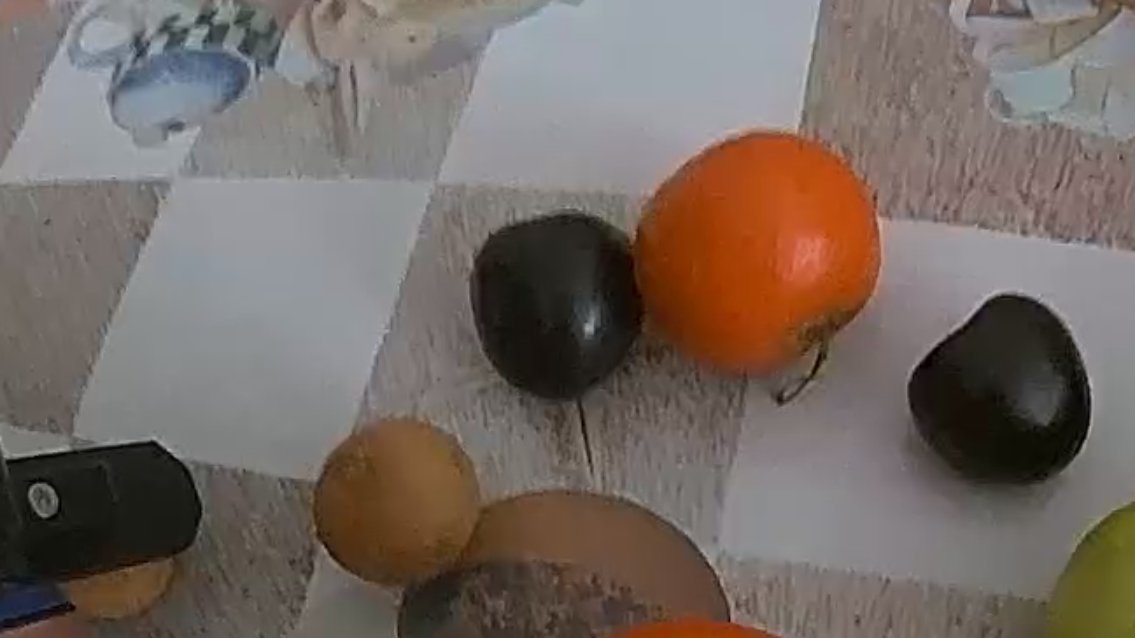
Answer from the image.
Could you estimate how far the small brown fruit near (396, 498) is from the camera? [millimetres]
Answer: 150
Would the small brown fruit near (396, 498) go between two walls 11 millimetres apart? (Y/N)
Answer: N
